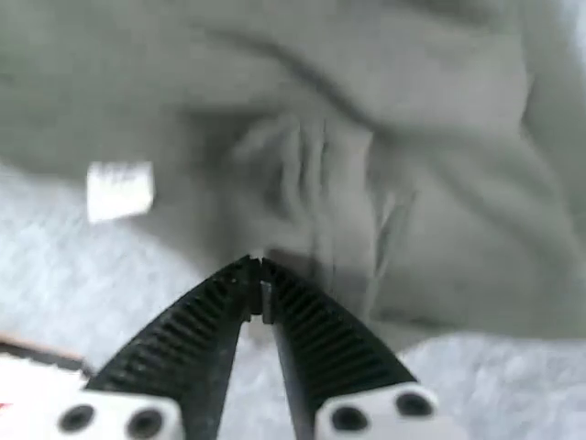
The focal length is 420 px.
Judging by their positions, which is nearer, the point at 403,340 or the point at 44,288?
the point at 403,340

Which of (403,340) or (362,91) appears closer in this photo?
(362,91)

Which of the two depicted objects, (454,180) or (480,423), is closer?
(454,180)

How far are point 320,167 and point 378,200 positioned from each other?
0.023m

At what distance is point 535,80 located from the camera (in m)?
0.116

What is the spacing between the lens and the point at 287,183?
0.144m

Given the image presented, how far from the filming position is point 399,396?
0.079m

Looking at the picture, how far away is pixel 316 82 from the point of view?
12.5 centimetres

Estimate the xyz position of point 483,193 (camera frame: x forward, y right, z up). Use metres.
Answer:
(0.137, 0.062, 0.009)

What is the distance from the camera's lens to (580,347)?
0.179 meters

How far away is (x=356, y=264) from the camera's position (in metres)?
0.157

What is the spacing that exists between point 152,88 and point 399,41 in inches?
2.98

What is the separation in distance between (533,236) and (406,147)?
0.055 meters

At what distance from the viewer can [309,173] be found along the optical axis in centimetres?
14.1

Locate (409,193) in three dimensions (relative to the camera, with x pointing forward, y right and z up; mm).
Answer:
(141, 39, 9)

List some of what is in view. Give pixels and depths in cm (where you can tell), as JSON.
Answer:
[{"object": "dark shirt", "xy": [412, 137], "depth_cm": 12.9}, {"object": "white label", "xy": [119, 190]}]

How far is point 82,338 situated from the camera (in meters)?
0.225

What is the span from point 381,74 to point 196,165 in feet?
0.227
